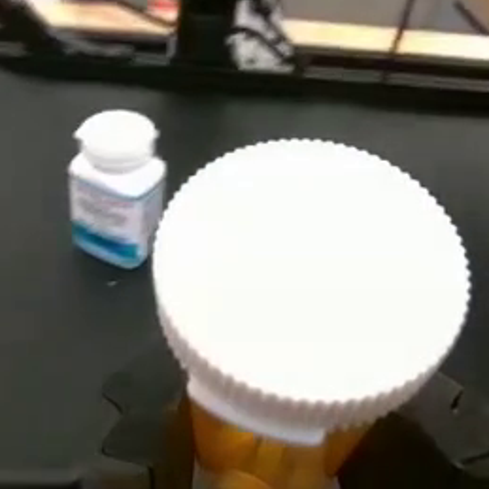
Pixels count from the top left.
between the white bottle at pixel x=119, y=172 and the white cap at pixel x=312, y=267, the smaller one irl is the white cap.
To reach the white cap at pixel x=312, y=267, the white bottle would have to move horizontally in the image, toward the right.
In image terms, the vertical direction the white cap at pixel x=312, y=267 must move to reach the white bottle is up.
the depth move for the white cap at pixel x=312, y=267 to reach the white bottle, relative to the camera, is farther
